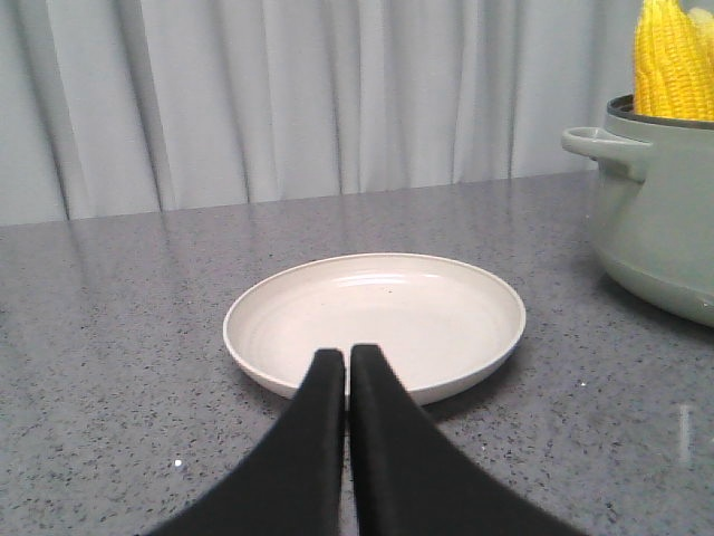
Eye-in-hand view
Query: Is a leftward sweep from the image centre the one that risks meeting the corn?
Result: No.
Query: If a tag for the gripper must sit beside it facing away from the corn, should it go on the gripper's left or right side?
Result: Left.
